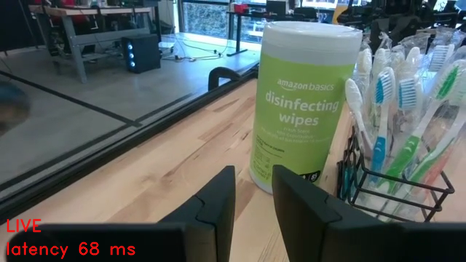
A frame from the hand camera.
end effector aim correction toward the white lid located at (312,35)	6.2 centimeters right, then 6.7 centimeters up.
